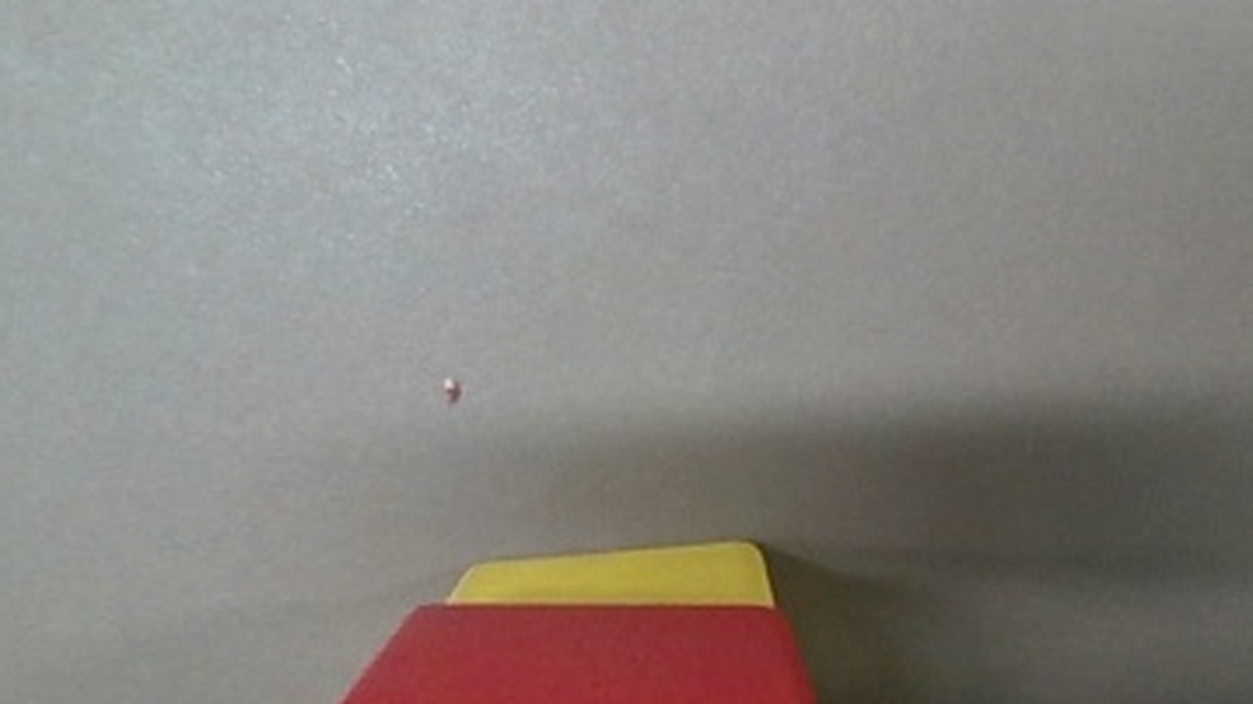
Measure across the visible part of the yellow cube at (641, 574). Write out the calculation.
True span ≈ 5.0 cm
Opposite edges: (467, 574), (768, 574)
Span in the image = 768 − 467 = 301 px
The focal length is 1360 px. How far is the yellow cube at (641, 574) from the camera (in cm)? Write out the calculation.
Depth = focal length × true span ÷ span in the image = 1360 × 5.0 ÷ 301 = 22.6 cm
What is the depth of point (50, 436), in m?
0.227
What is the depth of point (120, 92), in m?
0.221
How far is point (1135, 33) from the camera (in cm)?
22.0
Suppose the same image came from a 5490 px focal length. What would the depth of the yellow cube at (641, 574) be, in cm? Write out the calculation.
Depth = focal length × true span ÷ span in the image = 5490 × 5.0 ÷ 301 = 91.2 cm
